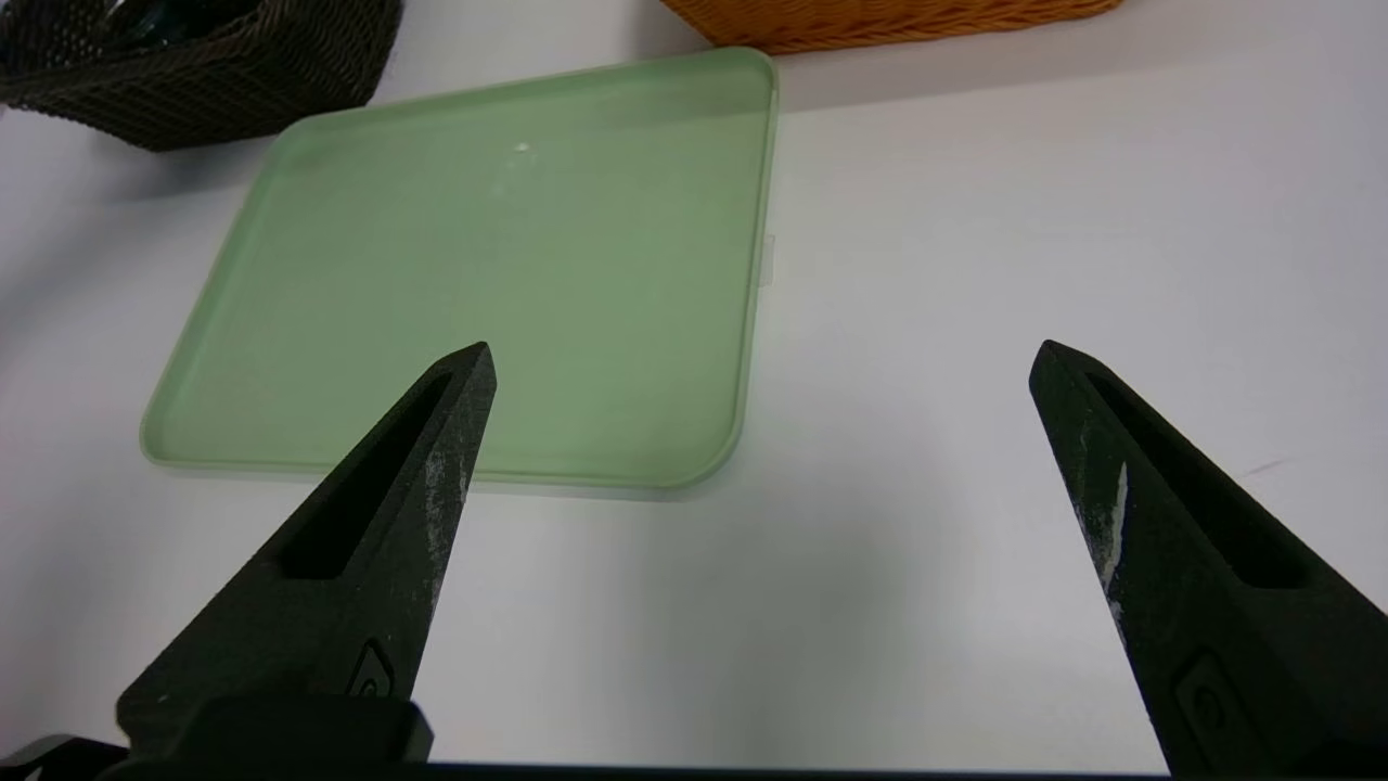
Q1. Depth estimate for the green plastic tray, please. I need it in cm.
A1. Approximately 39.5 centimeters.

